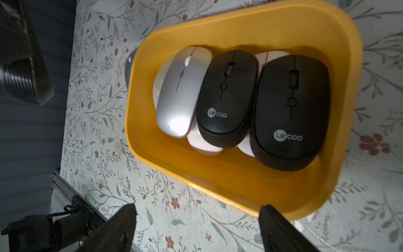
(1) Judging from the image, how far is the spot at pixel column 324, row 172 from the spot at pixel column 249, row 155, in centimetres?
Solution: Approx. 7.8cm
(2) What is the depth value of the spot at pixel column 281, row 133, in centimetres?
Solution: Approx. 13.1cm
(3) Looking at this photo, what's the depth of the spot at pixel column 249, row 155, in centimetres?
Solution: Approx. 18.4cm
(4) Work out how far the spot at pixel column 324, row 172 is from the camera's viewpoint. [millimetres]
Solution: Approx. 112mm
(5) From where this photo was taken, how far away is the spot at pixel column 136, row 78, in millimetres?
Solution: Approx. 232mm
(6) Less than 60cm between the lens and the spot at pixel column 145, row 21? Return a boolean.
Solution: True
